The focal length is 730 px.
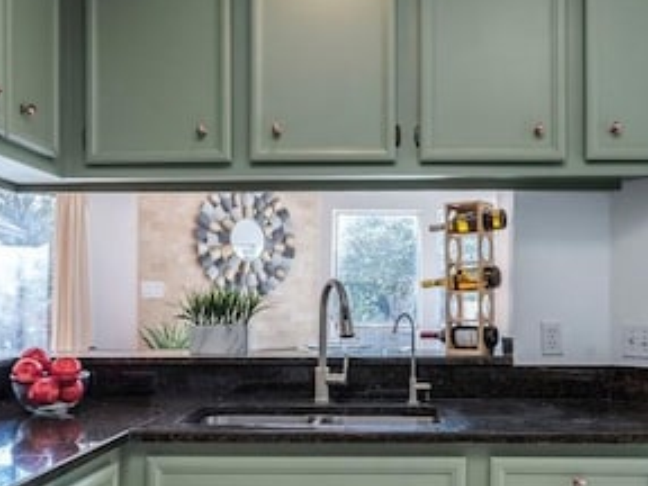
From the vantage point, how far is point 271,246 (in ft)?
19.7

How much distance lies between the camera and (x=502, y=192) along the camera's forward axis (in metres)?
2.57

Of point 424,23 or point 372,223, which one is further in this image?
point 372,223

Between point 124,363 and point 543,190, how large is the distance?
1.51 metres

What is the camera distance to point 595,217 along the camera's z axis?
2.45m

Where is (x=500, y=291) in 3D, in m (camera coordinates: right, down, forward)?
(0.63, 0.18, 2.59)

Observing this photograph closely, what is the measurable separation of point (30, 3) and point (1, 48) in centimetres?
23

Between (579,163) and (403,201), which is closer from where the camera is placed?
(579,163)

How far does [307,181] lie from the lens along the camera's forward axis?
7.35ft

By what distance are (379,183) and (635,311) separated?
0.94 metres

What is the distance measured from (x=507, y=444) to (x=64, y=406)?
46.6 inches

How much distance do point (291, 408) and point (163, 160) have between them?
2.79 feet

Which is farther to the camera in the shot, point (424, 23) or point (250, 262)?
point (250, 262)

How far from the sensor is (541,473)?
1.79 meters

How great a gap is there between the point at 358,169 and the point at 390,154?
10cm

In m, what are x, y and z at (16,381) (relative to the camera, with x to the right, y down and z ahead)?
(-0.84, 0.38, 2.01)

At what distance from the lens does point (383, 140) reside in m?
2.14

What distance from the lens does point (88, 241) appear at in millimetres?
5981

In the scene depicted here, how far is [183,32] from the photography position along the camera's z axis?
85.8 inches

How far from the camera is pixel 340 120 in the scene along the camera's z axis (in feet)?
7.07

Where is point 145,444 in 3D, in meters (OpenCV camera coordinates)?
(-0.44, 0.50, 1.81)
